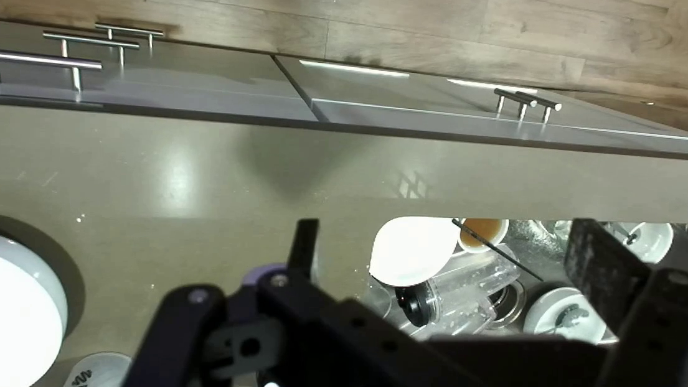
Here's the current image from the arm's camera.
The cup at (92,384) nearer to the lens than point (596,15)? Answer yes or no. Yes
